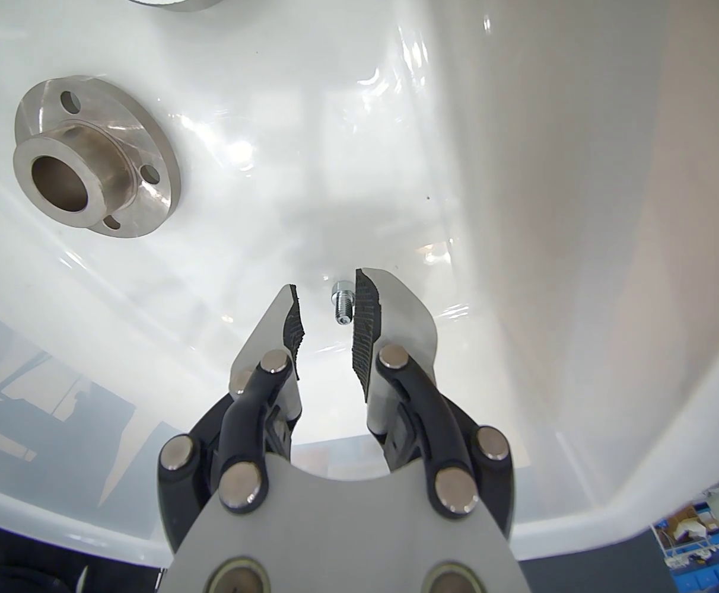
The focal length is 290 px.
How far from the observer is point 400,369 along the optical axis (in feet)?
0.273

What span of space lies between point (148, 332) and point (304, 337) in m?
0.092

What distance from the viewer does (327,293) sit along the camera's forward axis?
144mm

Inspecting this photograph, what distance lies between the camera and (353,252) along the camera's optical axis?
128 mm

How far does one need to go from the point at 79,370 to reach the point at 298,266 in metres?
0.187

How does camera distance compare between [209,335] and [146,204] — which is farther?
[209,335]

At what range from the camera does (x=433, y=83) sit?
0.279 ft

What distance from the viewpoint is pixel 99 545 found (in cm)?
10.7

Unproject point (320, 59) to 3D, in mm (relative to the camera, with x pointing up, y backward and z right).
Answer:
(71, -81, -12)

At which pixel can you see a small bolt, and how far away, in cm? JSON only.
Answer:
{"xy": [341, 303], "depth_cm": 13.5}

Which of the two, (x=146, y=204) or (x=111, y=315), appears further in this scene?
(x=111, y=315)

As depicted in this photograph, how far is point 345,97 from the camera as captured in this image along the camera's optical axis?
8.8 centimetres

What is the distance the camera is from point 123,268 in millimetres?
132

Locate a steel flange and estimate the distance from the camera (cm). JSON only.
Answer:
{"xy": [95, 180], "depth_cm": 8.1}

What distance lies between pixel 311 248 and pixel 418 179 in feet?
0.175

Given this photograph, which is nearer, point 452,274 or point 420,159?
point 420,159

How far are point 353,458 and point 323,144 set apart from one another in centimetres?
13.1

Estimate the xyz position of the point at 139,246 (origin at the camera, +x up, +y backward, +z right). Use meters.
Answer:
(0.022, -0.124, -0.100)

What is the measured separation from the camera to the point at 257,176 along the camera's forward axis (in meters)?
0.104
